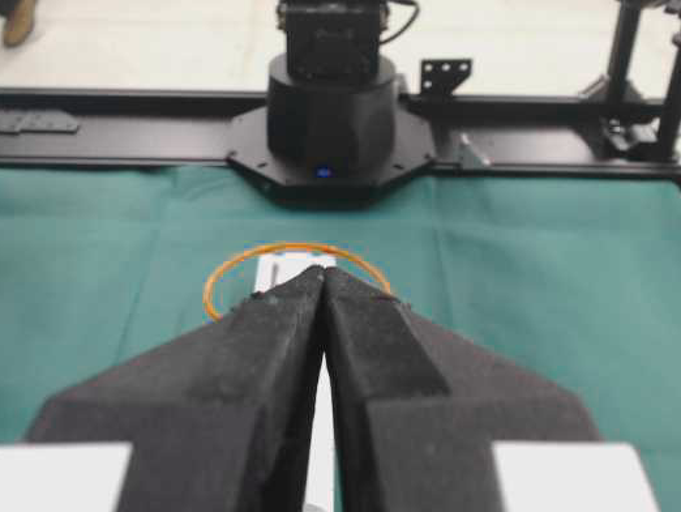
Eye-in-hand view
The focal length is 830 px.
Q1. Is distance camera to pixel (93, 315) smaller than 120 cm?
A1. Yes.

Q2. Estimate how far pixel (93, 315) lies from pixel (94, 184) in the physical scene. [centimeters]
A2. 18.3 cm.

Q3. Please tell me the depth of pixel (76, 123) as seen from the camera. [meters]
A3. 0.812 m.

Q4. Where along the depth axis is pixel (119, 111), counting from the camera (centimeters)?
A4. 84.3 cm.

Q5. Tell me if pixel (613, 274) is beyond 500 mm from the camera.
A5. Yes.

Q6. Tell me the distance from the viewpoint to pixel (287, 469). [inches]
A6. 3.5 in.

